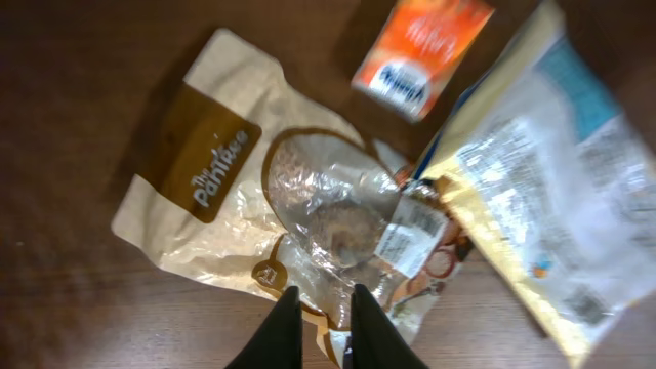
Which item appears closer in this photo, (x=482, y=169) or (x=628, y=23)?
(x=482, y=169)

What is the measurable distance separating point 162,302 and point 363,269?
166 mm

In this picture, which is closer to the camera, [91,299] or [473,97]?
[473,97]

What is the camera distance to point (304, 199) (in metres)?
0.217

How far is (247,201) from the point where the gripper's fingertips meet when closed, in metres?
0.129

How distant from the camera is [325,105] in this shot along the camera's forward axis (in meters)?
0.236

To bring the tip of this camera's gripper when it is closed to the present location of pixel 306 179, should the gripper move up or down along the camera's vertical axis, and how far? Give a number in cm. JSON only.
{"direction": "up", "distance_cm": 3.7}

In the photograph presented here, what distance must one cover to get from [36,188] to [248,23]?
0.670 ft

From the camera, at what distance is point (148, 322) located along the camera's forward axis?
0.266m

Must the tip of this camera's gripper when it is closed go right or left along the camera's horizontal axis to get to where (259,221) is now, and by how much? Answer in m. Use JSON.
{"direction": "left", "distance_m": 0.044}

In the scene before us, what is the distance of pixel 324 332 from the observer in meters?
0.226

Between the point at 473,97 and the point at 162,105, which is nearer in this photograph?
the point at 473,97

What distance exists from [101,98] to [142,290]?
0.149 m

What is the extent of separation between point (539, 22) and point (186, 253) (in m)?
0.269

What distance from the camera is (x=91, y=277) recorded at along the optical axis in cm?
26.2

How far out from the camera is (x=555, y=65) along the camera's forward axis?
0.640 feet

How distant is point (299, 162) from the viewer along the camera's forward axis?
0.688ft

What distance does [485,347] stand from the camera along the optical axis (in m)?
0.262

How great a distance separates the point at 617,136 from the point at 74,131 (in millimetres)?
371

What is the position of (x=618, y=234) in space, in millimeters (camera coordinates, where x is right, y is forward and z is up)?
(192, 218, -32)

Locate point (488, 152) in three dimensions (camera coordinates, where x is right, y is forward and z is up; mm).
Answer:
(92, 192, 19)

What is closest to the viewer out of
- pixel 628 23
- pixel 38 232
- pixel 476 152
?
pixel 476 152

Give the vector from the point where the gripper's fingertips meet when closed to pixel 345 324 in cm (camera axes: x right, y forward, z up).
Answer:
(1.2, 12.9, -6.0)

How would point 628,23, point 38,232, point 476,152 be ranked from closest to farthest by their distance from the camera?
1. point 476,152
2. point 628,23
3. point 38,232

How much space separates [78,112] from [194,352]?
0.206 metres

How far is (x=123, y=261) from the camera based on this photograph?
259 mm

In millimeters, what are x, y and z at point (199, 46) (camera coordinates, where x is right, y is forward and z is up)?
(-91, 232, 97)
